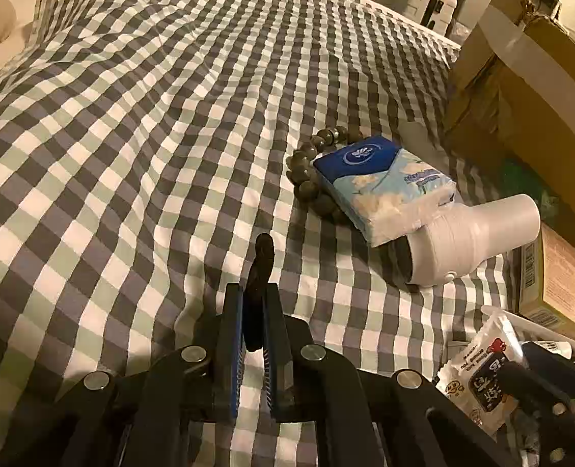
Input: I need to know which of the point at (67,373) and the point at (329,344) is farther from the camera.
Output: The point at (329,344).
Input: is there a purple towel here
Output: No.
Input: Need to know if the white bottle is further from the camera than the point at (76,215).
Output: Yes.
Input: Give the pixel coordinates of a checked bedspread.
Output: (97,149)
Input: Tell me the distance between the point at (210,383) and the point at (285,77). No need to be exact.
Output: 0.24 metres.
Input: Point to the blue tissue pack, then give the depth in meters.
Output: (388,185), 0.15 metres
